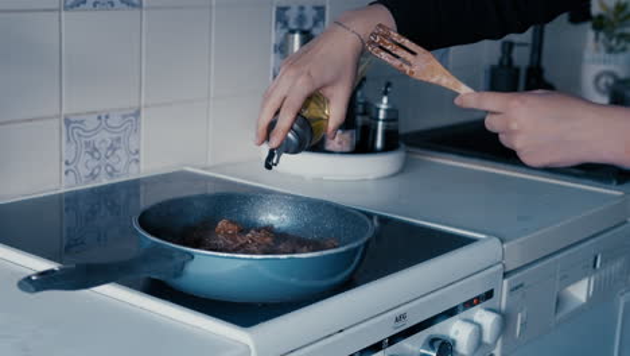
**Question:** Which one is more distant from the lens: the olive oil bottle @ 307,123 or the pan handle @ 109,271?
**Answer:** the olive oil bottle

**Question:** Depth reading at the frying pan @ 222,263? Give it in metres.
**Answer:** roughly 1.65 meters

**Question:** how long the pan handle @ 109,271 in real life
Give it in metres.
**Answer:** roughly 0.19 meters

**Question:** Longest side of the olive oil bottle @ 307,123 — how long? Give it in metres.
**Answer:** roughly 0.19 meters

